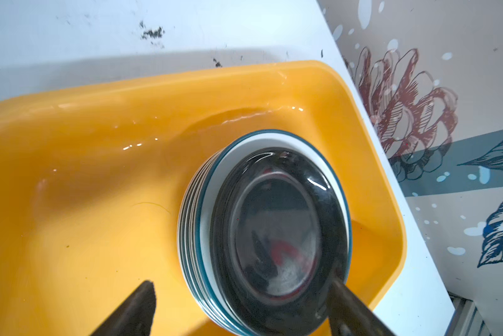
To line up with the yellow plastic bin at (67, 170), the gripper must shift left.
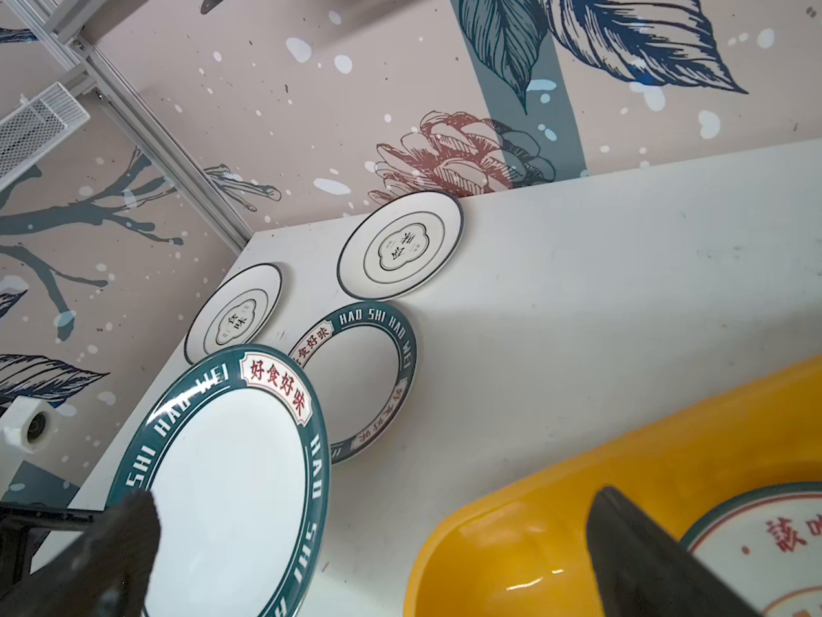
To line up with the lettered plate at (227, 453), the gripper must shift left.
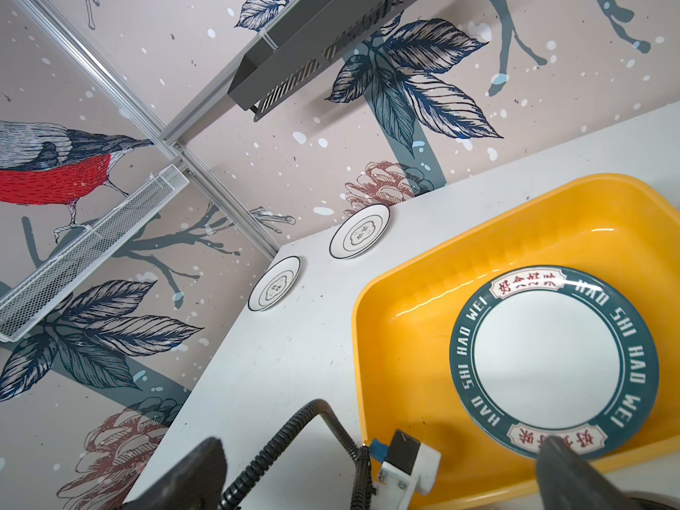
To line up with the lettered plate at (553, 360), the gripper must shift right.
